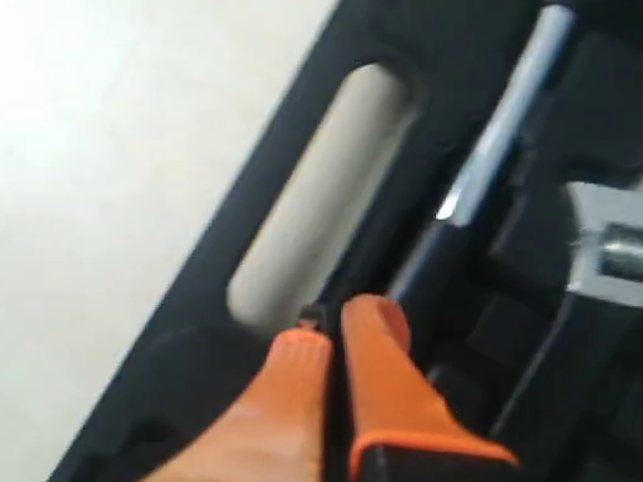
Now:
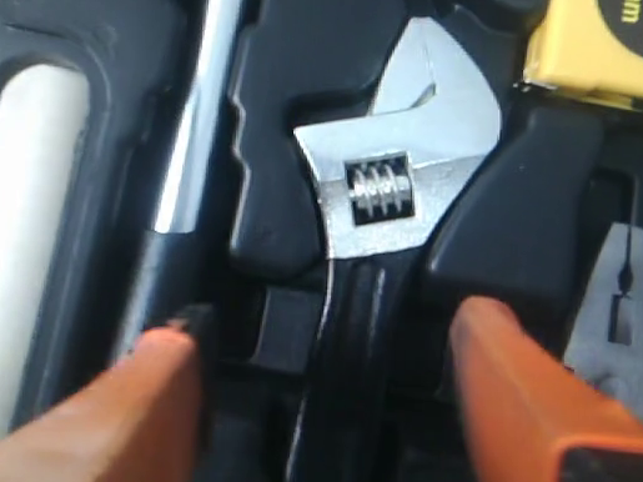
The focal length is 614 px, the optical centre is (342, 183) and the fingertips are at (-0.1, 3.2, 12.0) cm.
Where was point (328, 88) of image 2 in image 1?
[605, 157]
